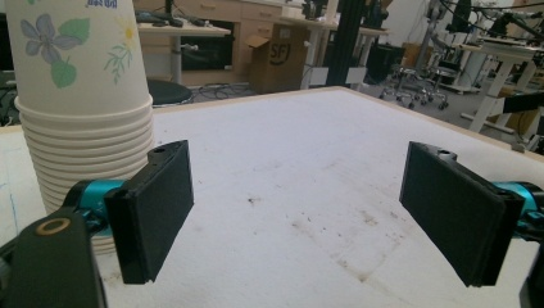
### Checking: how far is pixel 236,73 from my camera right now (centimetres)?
299.1 centimetres.

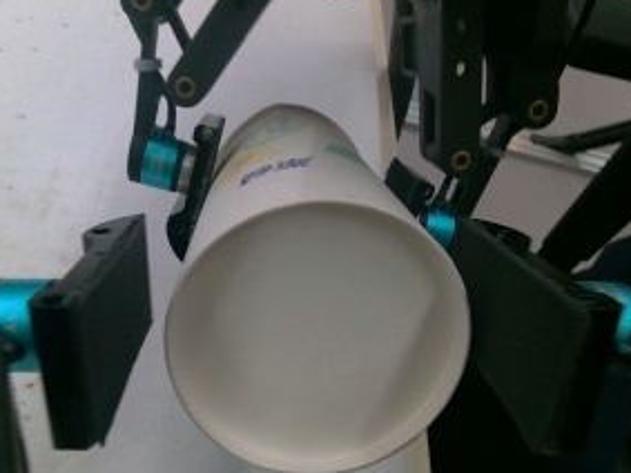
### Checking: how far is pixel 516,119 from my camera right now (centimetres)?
14.1 centimetres.

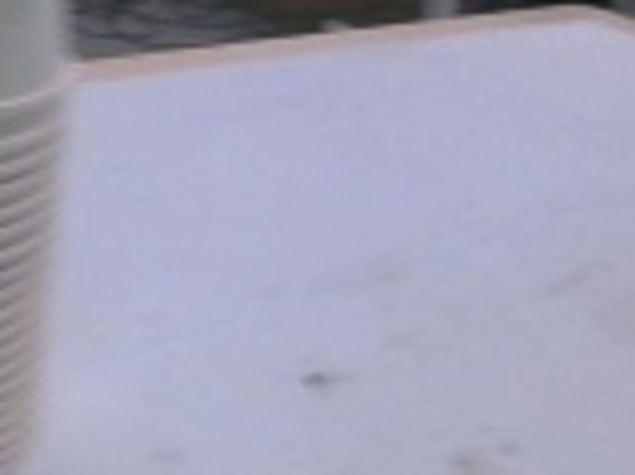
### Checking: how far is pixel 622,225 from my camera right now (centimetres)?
46.9 centimetres.

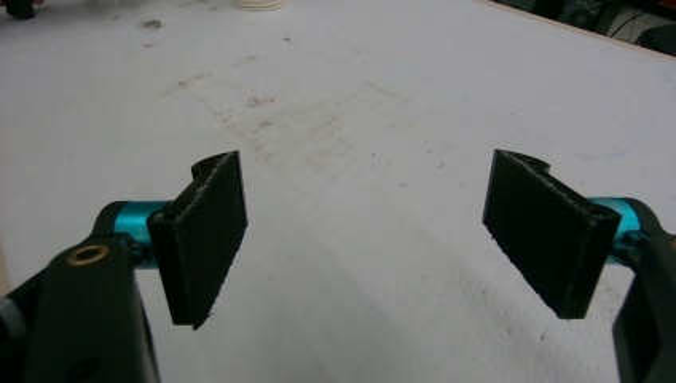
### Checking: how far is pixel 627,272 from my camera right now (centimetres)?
17.0 centimetres.

